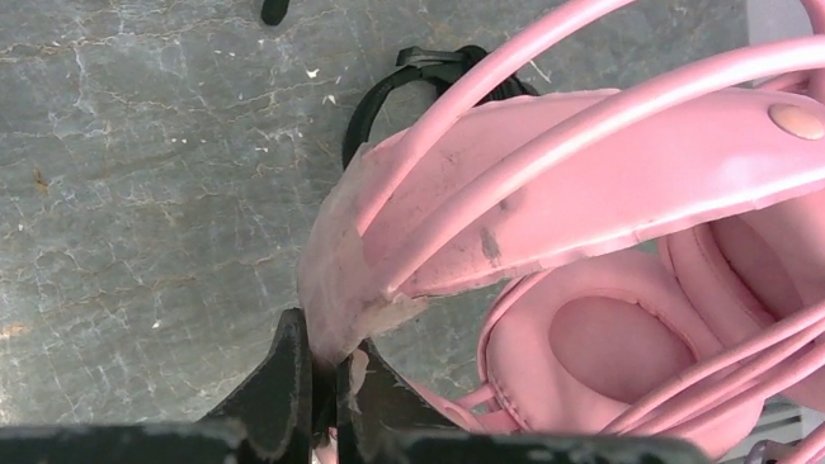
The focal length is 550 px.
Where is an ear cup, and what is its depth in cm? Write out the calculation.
Pixel: (597, 336)
Edges: (499, 401), (677, 284)
Size in pixels = √((677 − 499)² + (401 − 284)²) = 213 px
Physical size ≈ 8.2 cm
Distance from the camera = focal length × physical size ÷ size in pixels = 550 × 8.2 ÷ 213 = 21.2 cm
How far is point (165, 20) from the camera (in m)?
0.39
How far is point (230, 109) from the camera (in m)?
0.41
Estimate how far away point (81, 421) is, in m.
0.36
